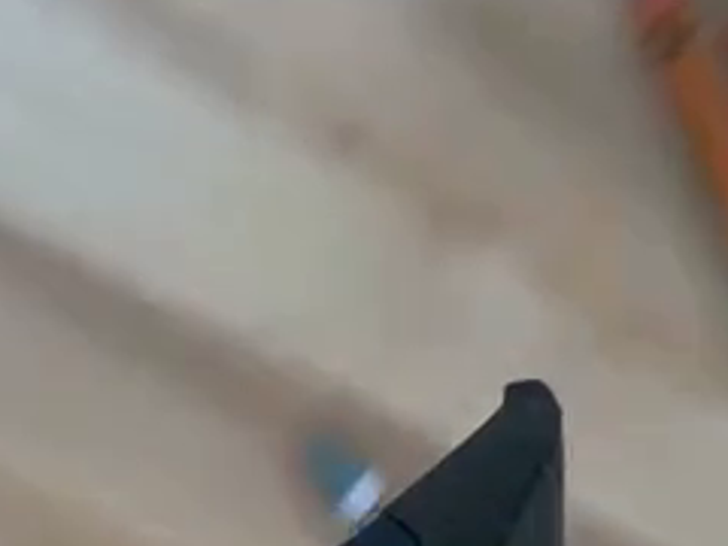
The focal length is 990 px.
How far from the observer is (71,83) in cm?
18.4

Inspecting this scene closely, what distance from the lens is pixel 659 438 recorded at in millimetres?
185

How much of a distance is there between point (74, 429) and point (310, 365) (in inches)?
1.80

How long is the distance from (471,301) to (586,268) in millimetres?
22

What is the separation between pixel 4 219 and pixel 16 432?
40mm

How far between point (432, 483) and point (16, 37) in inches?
5.25

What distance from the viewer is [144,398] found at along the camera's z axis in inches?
7.76

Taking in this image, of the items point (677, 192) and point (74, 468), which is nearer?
point (677, 192)

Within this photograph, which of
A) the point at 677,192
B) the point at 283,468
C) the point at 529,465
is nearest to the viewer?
the point at 529,465

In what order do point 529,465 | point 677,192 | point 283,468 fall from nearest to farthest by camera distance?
point 529,465 → point 677,192 → point 283,468

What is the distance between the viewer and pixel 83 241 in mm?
191

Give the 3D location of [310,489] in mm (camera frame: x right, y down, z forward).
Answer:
(-9, 42, 198)

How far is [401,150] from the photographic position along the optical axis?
0.585 feet

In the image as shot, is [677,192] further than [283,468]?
No

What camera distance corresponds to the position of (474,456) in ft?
0.278

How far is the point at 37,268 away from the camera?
0.193 meters

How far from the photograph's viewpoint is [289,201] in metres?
0.184

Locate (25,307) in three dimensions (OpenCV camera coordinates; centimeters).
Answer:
(-5.9, 0.6, 19.6)

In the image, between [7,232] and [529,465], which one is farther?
[7,232]

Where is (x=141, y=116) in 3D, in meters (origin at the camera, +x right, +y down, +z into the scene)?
(-0.037, -0.027, 0.184)

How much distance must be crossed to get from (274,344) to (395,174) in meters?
0.039

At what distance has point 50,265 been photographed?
193 millimetres
